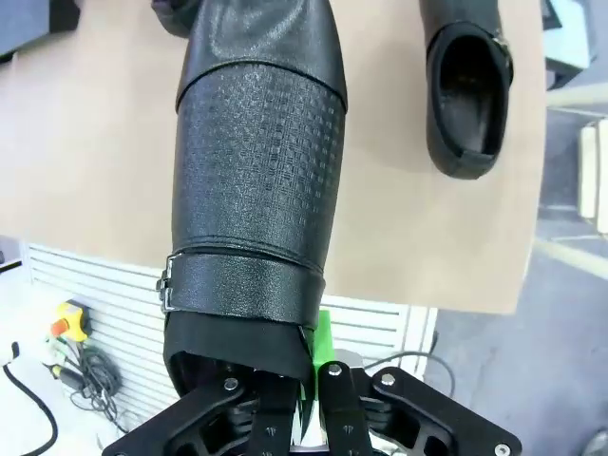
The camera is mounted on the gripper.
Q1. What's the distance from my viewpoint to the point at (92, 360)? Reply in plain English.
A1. Roughly 72.8 cm from the viewpoint.

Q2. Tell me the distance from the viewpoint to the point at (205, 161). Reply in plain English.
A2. Looks like 11.4 cm.

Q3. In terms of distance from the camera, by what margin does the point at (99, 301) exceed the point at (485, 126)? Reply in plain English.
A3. The gap is 41.9 cm.

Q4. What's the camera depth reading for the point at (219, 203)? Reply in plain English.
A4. It's 11.0 cm away.

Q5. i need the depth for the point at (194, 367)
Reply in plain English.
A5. It's about 11.6 cm away.

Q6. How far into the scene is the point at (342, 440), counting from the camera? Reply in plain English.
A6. 7.5 cm.

